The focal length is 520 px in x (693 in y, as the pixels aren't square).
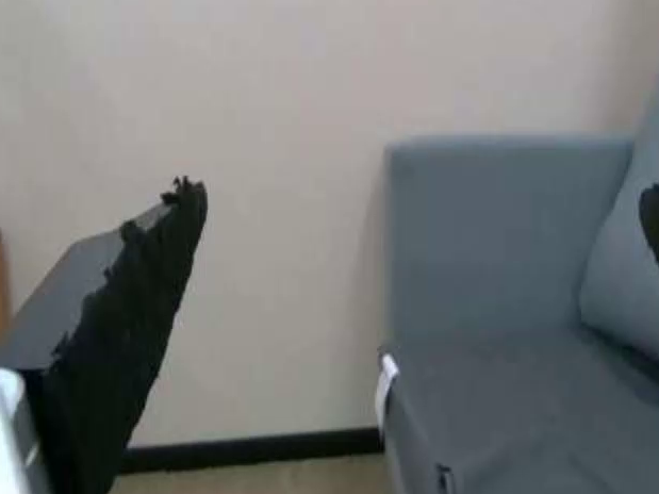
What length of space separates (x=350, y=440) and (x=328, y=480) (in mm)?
101

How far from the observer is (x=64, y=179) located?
1170 mm

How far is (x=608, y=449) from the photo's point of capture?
1.961 feet

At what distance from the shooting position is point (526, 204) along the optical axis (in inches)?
40.39

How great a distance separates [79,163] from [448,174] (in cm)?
79.1

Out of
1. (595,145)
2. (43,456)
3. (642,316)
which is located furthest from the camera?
(595,145)

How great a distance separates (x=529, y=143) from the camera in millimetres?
1026

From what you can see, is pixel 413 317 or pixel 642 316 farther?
pixel 413 317

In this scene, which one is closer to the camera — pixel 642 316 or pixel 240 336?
pixel 642 316

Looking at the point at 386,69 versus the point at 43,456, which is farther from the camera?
the point at 386,69

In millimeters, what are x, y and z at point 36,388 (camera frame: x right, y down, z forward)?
(-41, 15, 79)

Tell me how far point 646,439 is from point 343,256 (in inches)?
27.65

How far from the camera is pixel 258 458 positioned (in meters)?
1.241

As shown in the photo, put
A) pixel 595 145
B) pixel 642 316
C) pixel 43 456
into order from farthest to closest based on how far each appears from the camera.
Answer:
pixel 595 145, pixel 642 316, pixel 43 456

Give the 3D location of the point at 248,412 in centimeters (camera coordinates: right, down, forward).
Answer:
(-18.0, 28.1, 123.0)

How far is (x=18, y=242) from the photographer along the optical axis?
46.58 inches

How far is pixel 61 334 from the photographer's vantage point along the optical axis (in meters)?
0.083

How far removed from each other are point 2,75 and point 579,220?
1227 mm

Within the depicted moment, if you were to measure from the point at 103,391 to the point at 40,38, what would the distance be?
1.243m

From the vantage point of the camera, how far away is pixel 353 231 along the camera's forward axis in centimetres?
119.4

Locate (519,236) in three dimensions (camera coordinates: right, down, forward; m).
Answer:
(0.386, -0.016, 1.027)

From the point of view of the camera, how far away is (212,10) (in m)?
1.133

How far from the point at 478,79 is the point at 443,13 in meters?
0.139
